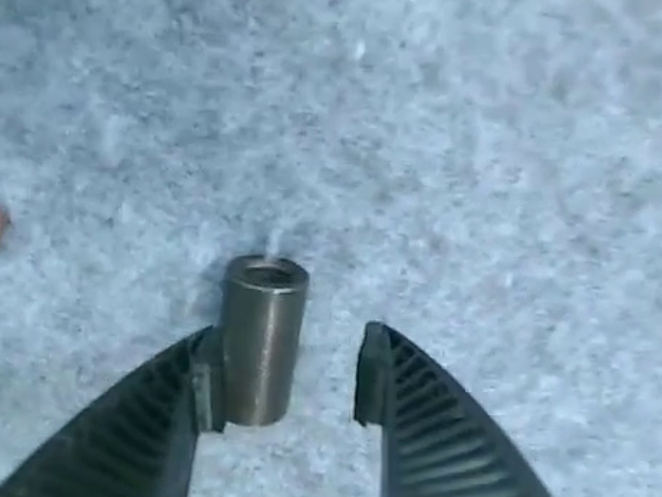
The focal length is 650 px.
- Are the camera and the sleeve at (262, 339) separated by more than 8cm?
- yes
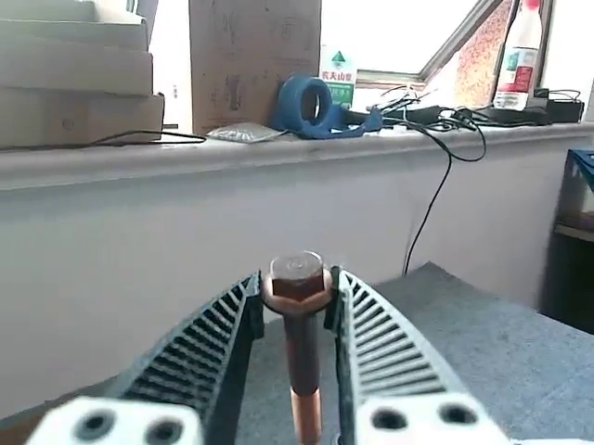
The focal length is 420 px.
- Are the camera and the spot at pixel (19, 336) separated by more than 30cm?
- yes
